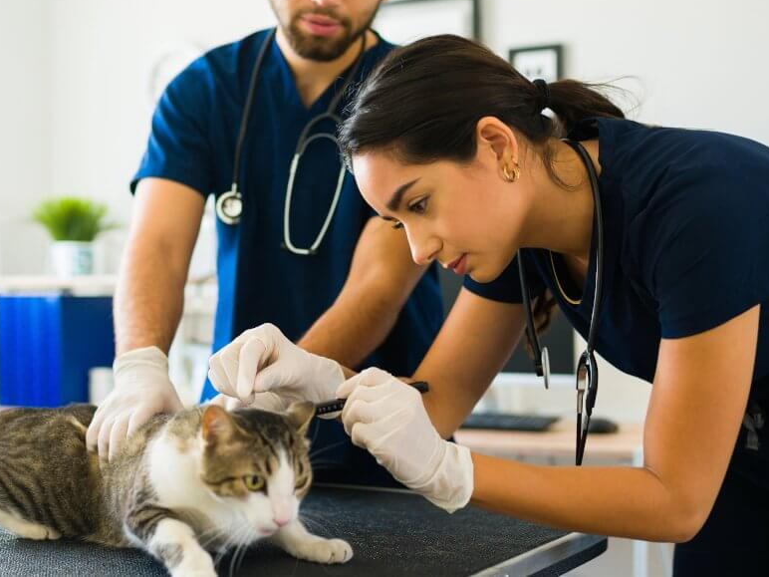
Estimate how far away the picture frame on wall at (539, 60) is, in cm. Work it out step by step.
Edges: (507, 59), (564, 55)
Real size ~ 18.3 cm
Apparent size = sqrt((564 - 507)**2 + (59 - 55)**2) = 57 px
Focal length ~ 990 px
Distance = focal length * real size / apparent size = 990 * 18.3 / 57 = 317.8 cm
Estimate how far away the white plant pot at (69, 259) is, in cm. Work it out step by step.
Edges: (50, 259), (94, 259)
Real size ~ 16.1 cm
Apparent size = 94 - 50 = 44 px
Distance = focal length * real size / apparent size = 990 * 16.1 / 44 = 362.3 cm
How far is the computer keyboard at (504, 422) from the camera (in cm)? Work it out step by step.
Edges: (465, 419), (554, 425)
Real size ~ 24.7 cm
Apparent size = sqrt((554 - 465)**2 + (425 - 419)**2) = 89 px
Distance = focal length * real size / apparent size = 990 * 24.7 / 89 = 274.8 cm
